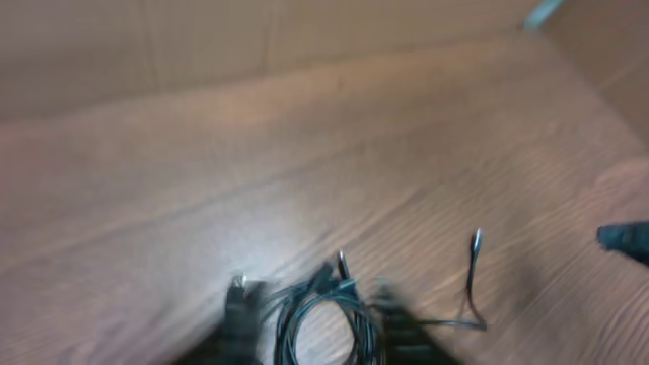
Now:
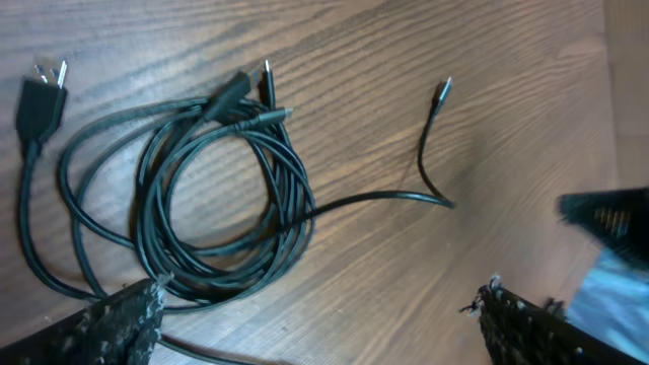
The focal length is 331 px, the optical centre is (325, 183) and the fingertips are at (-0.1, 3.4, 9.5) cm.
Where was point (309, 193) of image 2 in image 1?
[380, 334]
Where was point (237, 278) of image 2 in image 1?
out of view
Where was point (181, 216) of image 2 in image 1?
[301, 355]
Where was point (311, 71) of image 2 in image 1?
[370, 250]
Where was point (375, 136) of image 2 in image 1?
[427, 285]
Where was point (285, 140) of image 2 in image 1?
[359, 299]
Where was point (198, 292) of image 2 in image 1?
out of view
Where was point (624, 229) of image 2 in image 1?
out of view
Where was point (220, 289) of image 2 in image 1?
out of view
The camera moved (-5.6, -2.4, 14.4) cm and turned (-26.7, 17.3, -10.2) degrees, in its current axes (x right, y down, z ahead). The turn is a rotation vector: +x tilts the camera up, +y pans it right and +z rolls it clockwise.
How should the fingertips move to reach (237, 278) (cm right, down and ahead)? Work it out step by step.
Match in image 1: out of view, so can't triangulate
Estimated depth ≈ 21.6 cm
Right of the camera = (x − centre x) × depth / focal length = (237 − 325) × 21.6 / 331 = -5.7 cm
Down from the camera = (y − centre y) × depth / focal length = (278 − 183) × 21.6 / 331 = 6.2 cm
Offset = (right, down, depth) − fingertips = (-5.7, 6.2, 21.6) − (-0.1, 3.4, 9.5) = (-5.6, 2.8, 12.1) cm
Between the fingers? no
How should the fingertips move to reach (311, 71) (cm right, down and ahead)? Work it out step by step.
Match in image 1: (370, 250)
Lens distortion: small
Without the rotation = (370, 250) rotated by (26.7, -17.3, 10.2) degrees = (269, 90)
Shift in x = 269 − 311 = -42 px
Pixels from centre = 269 − 325 = -56 px
Depth = (focal length × move right − pixels from centre × move ahead) / shift = (331 × (-5.6) − (-56) × 14.4) / (-42) = (-1853.6 − (-806.4)) / (-42) = -1047.2 / (-42) = 24.9 cm
Right of the camera = (x − centre x) × depth / focal length = (311 − 325) × 24.9 / 331 = -1.1 cm
Down from the camera = (y − centre y) × depth / focal length = (71 − 183) × 24.9 / 331 = -8.4 cm
Offset = (right, down, depth) − fingertips = (-1.1, -8.4, 24.9) − (-0.1, 3.4, 9.5) = (-1.0, -11.8, 15.4) cm
Between the fingers? no
